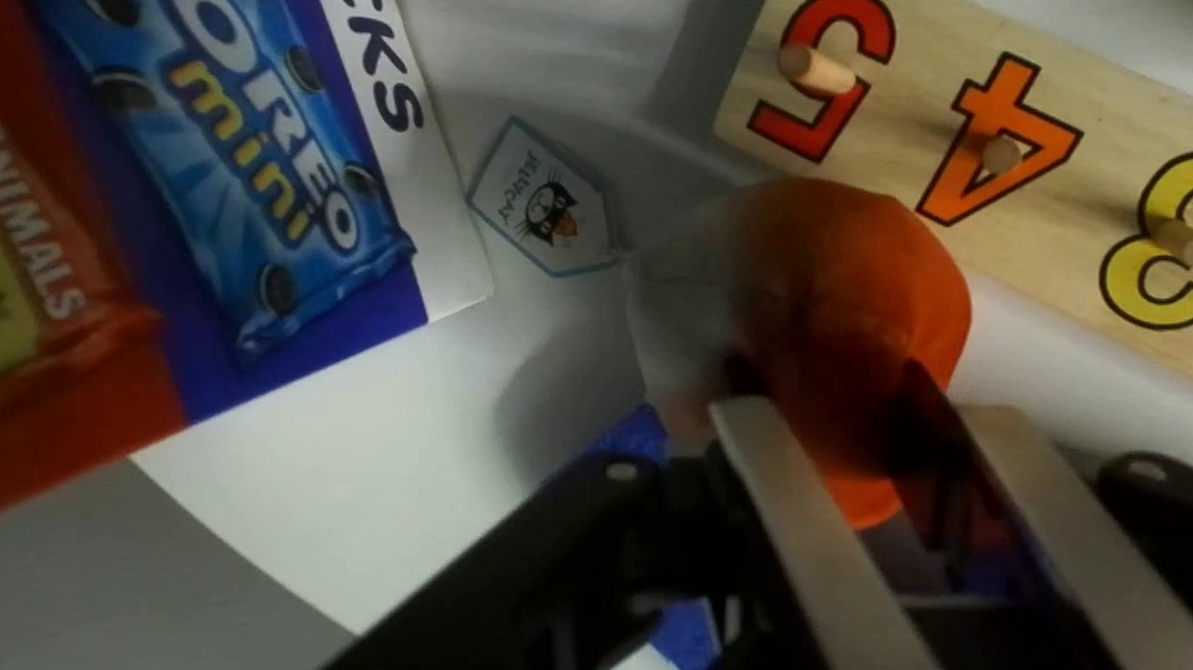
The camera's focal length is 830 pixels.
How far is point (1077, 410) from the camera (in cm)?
21.1
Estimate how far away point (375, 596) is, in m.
0.318
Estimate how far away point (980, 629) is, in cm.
9.1
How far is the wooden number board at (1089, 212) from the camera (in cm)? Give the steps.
Physical span: about 5.5 cm
Edges: (1044, 304), (1154, 83)
Span in the image = sqrt((1154 - 1044)^2 + (304 - 83)^2) = 247 px
Distance from the camera = focal length * physical span / span in the image = 830 * 5.5 / 247 = 18.5 cm
